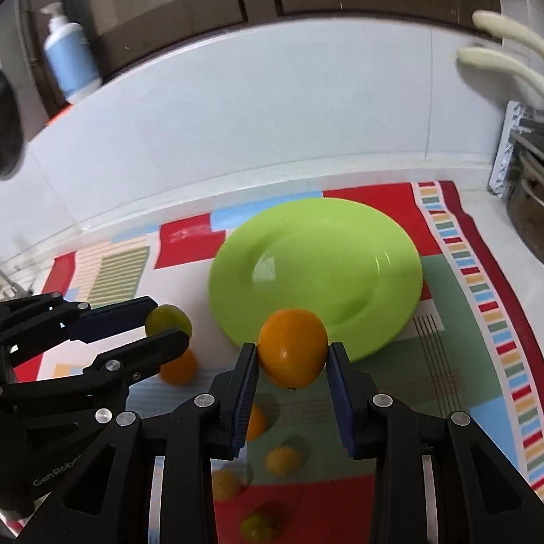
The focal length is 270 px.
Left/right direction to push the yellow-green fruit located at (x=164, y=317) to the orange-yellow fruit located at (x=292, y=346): right.
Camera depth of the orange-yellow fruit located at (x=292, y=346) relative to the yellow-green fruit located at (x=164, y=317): closer.
